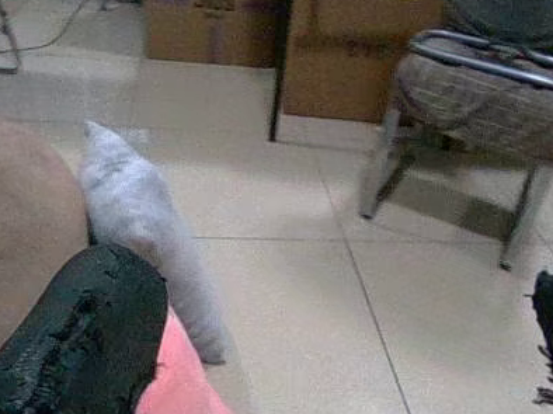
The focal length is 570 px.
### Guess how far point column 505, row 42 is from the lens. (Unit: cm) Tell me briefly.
132.2 cm, roughly.

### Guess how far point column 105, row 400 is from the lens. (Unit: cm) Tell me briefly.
7.3 cm, roughly.

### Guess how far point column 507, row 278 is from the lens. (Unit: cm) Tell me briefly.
125.6 cm, roughly.

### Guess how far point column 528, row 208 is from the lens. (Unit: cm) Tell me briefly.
119.8 cm, roughly.

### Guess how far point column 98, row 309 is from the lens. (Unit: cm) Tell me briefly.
7.7 cm, roughly.

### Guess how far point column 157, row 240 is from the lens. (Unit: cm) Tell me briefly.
75.2 cm, roughly.

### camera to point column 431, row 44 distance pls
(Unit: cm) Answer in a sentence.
I'd say 129.3 cm.

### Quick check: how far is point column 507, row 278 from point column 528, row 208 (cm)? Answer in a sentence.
That's roughly 16.9 cm.

